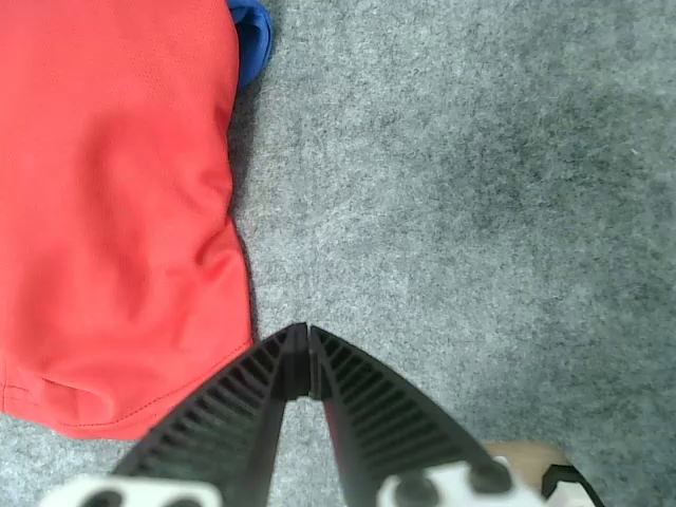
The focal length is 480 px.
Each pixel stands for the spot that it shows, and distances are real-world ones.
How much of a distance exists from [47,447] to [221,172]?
7.47 inches

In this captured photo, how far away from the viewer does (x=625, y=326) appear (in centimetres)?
21.2

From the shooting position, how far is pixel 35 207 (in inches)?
7.66

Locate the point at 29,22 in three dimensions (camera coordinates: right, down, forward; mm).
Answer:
(-118, -89, 182)

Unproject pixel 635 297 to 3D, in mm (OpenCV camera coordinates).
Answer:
(131, 19, 210)

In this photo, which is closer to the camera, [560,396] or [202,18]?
[202,18]

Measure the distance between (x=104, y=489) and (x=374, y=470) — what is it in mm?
43

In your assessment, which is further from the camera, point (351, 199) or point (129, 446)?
point (129, 446)

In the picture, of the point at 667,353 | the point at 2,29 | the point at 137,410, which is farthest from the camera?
the point at 137,410

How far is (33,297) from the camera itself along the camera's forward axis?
21.2 centimetres

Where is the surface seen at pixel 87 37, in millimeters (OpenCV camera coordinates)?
(-95, -82, 182)

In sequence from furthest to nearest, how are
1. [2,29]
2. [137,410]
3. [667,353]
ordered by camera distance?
[137,410] > [667,353] > [2,29]

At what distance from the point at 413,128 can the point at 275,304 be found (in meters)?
0.108

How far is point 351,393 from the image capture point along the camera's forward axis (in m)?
0.102

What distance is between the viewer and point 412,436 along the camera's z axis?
8.7 cm

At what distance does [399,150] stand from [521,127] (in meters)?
0.054

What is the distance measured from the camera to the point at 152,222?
0.701ft

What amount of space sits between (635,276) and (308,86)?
170 millimetres

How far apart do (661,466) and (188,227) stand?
23.9 centimetres

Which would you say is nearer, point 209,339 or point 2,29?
point 2,29

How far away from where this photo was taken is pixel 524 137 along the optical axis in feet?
0.699

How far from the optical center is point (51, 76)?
18.1 centimetres

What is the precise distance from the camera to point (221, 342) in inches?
9.27
